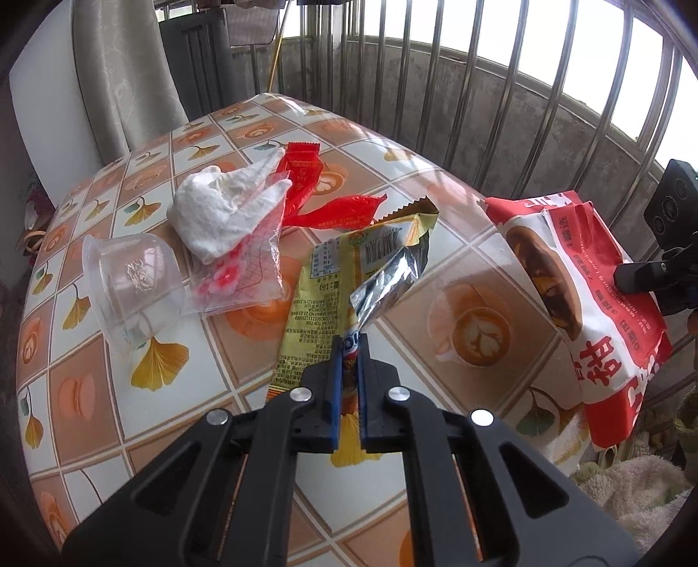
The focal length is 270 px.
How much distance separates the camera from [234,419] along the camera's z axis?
2.78 inches

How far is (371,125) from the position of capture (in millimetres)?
1197

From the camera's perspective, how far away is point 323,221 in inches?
7.74

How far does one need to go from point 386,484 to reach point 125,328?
16.8cm

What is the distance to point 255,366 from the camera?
0.146m

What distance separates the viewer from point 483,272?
0.608 ft

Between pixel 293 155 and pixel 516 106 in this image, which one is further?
pixel 516 106

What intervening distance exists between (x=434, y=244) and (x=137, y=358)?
24.1 centimetres

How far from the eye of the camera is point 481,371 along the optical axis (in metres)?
0.142

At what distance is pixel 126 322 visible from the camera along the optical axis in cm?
11.2

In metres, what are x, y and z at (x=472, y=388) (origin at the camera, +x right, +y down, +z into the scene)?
(0.071, 0.065, 0.136)

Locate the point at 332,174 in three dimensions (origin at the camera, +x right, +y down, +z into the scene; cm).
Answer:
(-1.9, -10.8, 26.4)

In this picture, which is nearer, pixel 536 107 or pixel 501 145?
pixel 536 107

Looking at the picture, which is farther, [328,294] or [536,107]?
[536,107]

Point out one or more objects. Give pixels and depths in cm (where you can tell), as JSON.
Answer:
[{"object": "ginkgo-patterned counter", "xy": [392, 169], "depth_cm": 26.8}, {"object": "tiled tabletop", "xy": [458, 244], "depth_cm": 20.2}, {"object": "metal railing", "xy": [464, 89], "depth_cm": 65.3}, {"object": "crumpled yellow foil snack wrapper", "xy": [349, 279], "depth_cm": 15.6}, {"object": "grey curtain", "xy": [118, 83]}]

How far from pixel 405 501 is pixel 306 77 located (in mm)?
1886

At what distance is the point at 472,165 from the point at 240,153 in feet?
2.929

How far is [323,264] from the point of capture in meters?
0.176
